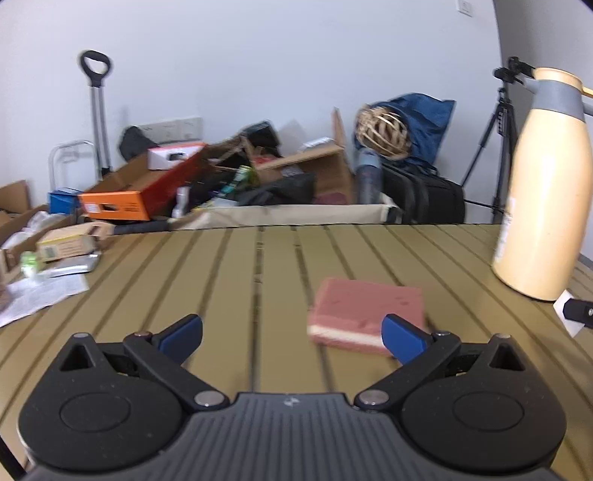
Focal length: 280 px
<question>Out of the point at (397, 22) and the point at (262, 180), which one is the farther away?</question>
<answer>I'd go with the point at (397, 22).</answer>
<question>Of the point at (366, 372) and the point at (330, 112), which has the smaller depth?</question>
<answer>Closer: the point at (366, 372)</answer>
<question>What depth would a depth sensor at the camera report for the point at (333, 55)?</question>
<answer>89.3 cm, roughly.</answer>
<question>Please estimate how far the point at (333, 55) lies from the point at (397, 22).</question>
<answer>34.5 cm or so.</answer>
